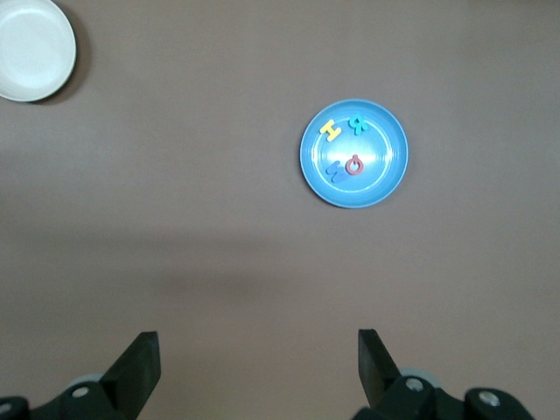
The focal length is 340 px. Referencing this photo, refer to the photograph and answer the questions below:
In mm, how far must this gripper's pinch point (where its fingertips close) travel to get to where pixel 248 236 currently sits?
493

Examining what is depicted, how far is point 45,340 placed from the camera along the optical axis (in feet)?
2.22

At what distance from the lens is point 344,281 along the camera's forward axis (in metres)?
0.66

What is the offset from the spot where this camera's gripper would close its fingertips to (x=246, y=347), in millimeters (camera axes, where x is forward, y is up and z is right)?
(504, -210, -60)

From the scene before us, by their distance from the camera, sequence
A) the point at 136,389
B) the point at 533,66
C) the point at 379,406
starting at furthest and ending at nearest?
the point at 533,66, the point at 136,389, the point at 379,406

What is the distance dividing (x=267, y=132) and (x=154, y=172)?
230 mm

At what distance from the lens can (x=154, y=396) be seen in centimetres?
67.8

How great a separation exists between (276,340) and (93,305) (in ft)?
1.22

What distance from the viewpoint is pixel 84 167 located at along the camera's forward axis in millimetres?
652

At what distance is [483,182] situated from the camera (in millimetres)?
637

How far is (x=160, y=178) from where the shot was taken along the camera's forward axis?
65.0 cm

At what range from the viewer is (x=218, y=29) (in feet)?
2.07

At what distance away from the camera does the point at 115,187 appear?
0.65m

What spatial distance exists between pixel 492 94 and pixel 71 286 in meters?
0.89

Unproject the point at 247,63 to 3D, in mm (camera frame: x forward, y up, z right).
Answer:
(633, 278, -65)

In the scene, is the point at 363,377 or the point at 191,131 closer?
the point at 363,377

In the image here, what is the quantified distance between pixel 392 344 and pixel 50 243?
0.70 m

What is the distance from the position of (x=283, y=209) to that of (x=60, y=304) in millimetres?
485

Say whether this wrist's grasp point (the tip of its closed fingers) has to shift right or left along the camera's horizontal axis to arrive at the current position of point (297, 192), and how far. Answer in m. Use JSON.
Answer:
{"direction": "right", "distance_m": 0.040}

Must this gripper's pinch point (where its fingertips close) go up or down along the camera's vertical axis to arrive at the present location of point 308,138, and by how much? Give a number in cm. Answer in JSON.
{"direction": "up", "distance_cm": 19.4}

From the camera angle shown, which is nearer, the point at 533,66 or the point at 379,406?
the point at 379,406

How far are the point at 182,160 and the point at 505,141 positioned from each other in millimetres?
612

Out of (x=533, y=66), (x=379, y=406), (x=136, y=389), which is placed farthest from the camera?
(x=533, y=66)

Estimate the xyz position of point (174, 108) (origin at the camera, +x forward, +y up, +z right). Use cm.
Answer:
(64.1, 19.7, -20.4)

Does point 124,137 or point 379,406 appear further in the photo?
point 124,137

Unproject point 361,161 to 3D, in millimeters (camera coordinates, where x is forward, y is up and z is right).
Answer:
(635, 94, 150)

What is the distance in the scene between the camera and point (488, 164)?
635 mm
